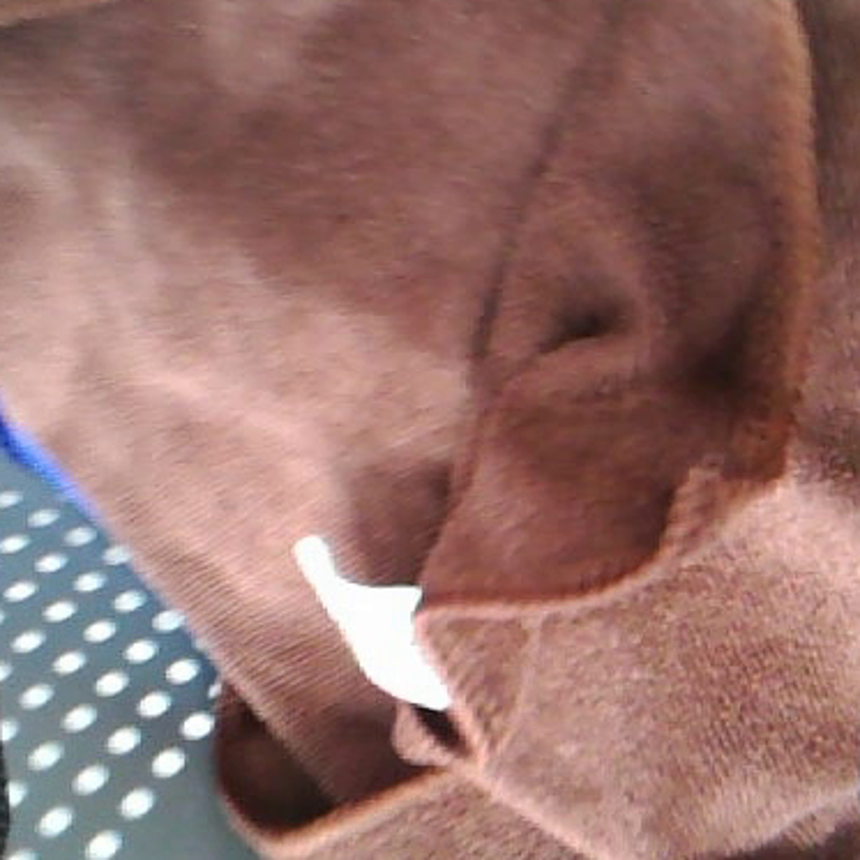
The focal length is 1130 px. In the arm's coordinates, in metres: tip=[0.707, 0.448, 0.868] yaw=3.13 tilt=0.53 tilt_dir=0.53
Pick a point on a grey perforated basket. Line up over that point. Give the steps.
Grey perforated basket: pixel (100, 720)
Going straight down, the gripper lands at: (511, 589)
Offset right in the picture ≈ -0.088 m
Offset up in the picture ≈ -0.085 m
Picture right, in the arm's axes = (cos(yaw), sin(yaw)) = (cos(3.13), sin(3.13)) = (-1.000, 0.012)
Picture up, in the arm's axes = (-sin(yaw), cos(yaw)) = (-0.012, -1.000)
Move = offset right × picture right + offset up × picture up = -0.088 × (-1.000, 0.012) + (-0.085) × (-0.012, -1.000) = (0.089, 0.084) m
Goal = tip + move = (0.707, 0.448) + (0.089, 0.084) = (0.796, 0.532) m
Length of the move = √(0.089² + 0.084²) = 0.122 m
Lined up before moving (within 0.02 m)? 0.122 ≥ 0.02, so no
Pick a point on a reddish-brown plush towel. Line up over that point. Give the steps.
Reddish-brown plush towel: pixel (453, 344)
Going straight down, the gripper lands at: (511, 589)
Offset right in the picture ≈ -0.024 m
Offset up in the picture ≈ 0.010 m
Picture right, in the arm's axes = (cos(yaw), sin(yaw)) = (cos(3.13), sin(3.13)) = (-1.000, 0.012)
Picture up, in the arm's axes = (-sin(yaw), cos(yaw)) = (-0.012, -1.000)
Move = offset right × picture right + offset up × picture up = -0.024 × (-1.000, 0.012) + 0.010 × (-0.012, -1.000) = (0.024, -0.010) m
Goal = tip + move = (0.707, 0.448) + (0.024, -0.010) = (0.731, 0.438) m
Length of the move = √(0.024² + (-0.010)²) = 0.026 m
Lined up before moving (within 0.02 m)? 0.026 ≥ 0.02, so no
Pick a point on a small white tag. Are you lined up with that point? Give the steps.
Small white tag: pixel (372, 621)
Going straight down, the gripper lands at: (511, 589)
Offset right in the picture ≈ -0.024 m
Offset up in the picture ≈ -0.024 m
Picture right, in the arm's axes = (cos(yaw), sin(yaw)) = (cos(3.13), sin(3.13)) = (-1.000, 0.012)
Picture up, in the arm's axes = (-sin(yaw), cos(yaw)) = (-0.012, -1.000)
Move = offset right × picture right + offset up × picture up = -0.024 × (-1.000, 0.012) + (-0.024) × (-0.012, -1.000) = (0.024, 0.024) m
Goal = tip + move = (0.707, 0.448) + (0.024, 0.024) = (0.731, 0.472) m
Length of the move = √(0.024² + 0.024²) = 0.034 m
Lined up (within 0.02 m)? 0.034 ≥ 0.02, so no
